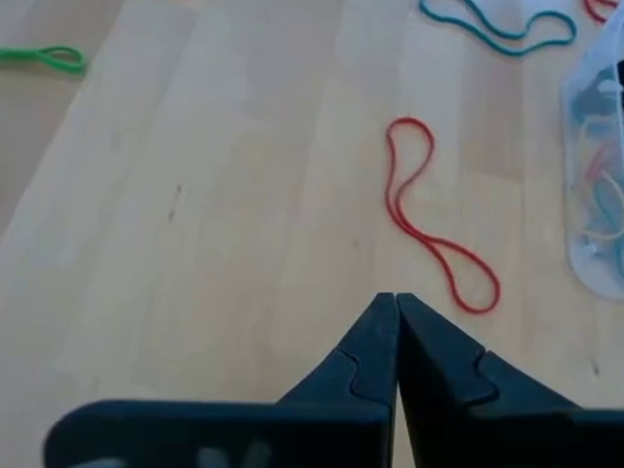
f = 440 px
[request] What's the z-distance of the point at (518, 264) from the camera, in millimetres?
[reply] 254 mm
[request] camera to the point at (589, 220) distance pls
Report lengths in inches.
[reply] 10.6 in
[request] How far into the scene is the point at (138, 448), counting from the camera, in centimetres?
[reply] 3.7 cm
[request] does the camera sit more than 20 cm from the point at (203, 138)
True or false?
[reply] true
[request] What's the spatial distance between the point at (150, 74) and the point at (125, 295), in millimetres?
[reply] 139 mm
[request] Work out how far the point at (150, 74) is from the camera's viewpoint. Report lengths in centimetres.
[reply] 27.2 cm
